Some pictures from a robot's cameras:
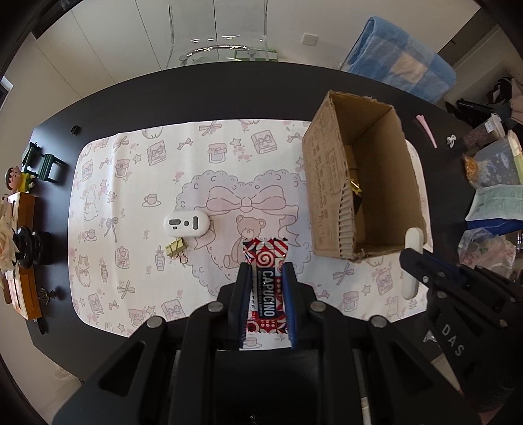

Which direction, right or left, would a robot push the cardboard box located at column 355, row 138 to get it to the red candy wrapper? left
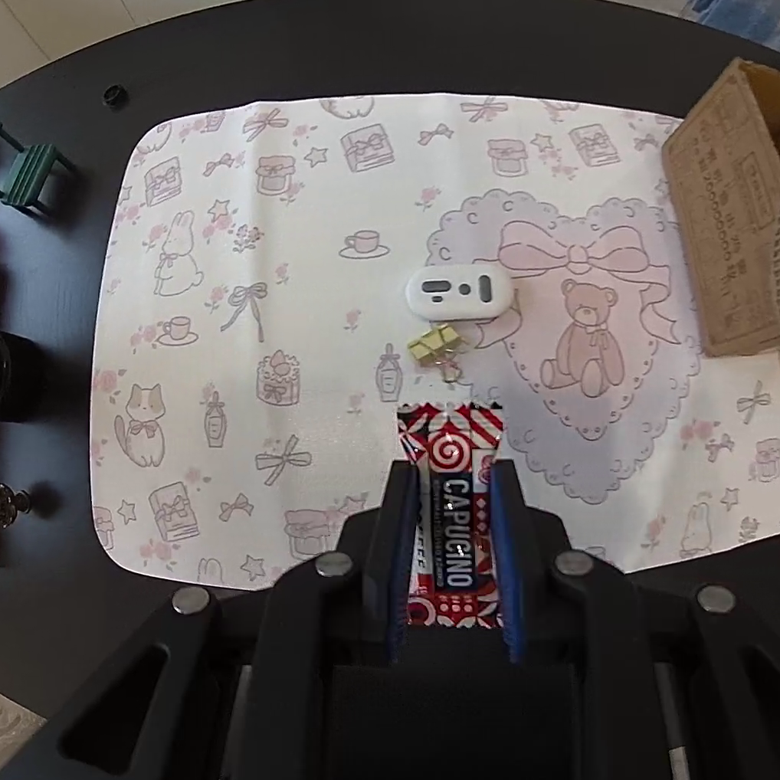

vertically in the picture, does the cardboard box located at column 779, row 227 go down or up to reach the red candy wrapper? down
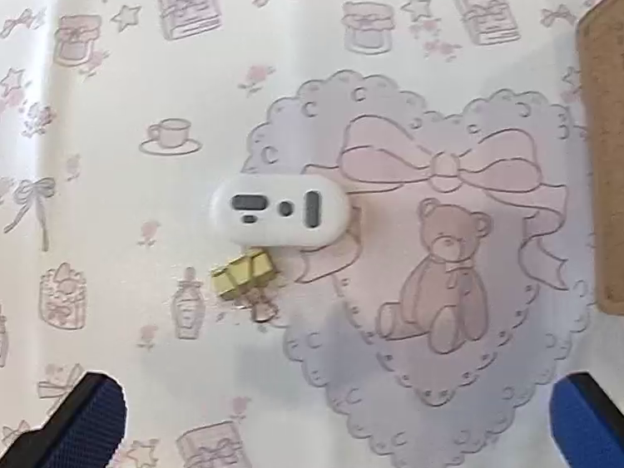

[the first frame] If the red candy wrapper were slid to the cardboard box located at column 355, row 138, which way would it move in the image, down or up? up
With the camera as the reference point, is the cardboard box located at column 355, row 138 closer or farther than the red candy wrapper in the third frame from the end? farther
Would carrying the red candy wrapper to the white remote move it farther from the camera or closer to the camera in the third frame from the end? farther
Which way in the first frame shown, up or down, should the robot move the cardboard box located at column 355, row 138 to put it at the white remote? down
